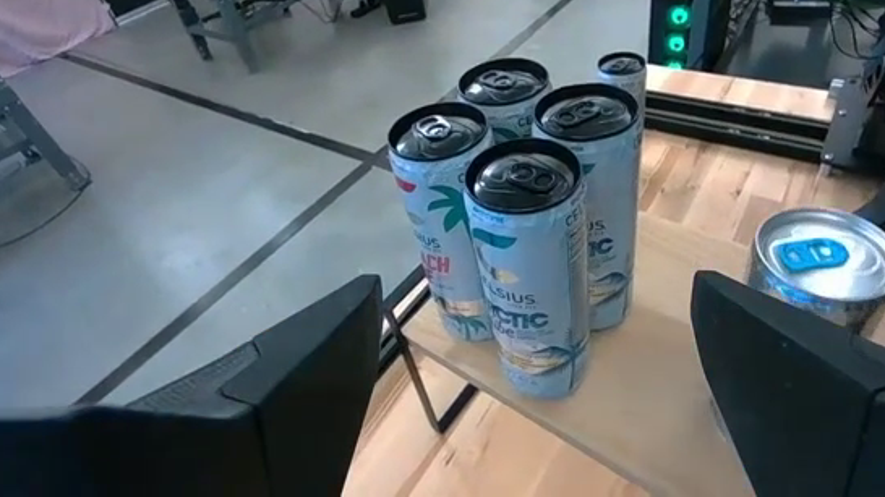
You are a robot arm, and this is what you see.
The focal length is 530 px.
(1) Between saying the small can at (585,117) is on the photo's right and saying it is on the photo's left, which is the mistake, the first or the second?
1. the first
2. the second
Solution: 2. the second
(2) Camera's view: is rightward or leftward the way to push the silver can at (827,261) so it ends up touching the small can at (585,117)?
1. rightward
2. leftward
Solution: 2. leftward
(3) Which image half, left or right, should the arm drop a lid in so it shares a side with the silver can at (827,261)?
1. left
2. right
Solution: 2. right
